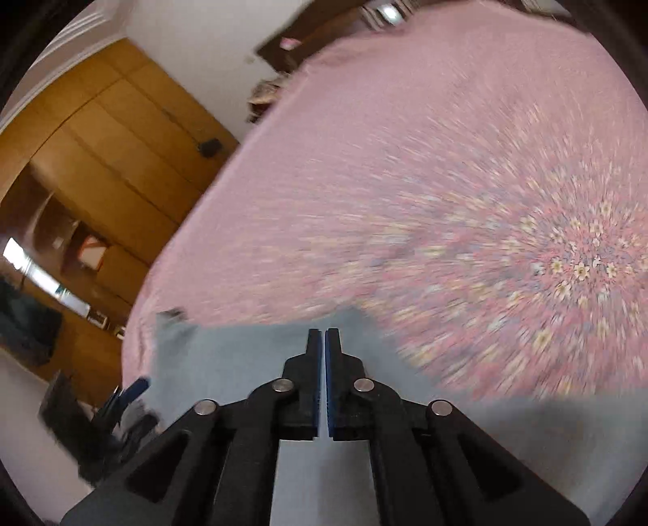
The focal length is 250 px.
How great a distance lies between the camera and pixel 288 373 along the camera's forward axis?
0.297 feet

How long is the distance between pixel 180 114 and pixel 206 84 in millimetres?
491

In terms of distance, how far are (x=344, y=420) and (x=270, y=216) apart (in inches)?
12.69

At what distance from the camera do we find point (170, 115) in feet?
5.726

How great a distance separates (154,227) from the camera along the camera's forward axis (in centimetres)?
166.9

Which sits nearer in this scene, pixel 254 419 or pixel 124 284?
pixel 254 419

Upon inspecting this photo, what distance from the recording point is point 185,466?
0.141ft

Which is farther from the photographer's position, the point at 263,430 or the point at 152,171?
the point at 152,171

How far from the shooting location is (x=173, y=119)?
69.80 inches

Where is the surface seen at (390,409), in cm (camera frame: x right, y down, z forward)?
(2.1, 4.1, 6.6)

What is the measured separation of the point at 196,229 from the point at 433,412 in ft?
2.282

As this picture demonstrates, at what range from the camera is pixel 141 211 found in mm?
1574

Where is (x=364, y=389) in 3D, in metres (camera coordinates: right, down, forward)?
(0.014, 0.038, 0.077)

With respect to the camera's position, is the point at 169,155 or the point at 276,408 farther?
the point at 169,155

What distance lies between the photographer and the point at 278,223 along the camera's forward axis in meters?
0.325

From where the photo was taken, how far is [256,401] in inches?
2.78

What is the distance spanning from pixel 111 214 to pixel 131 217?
188 millimetres

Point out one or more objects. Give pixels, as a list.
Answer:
- grey pants (242, 355)
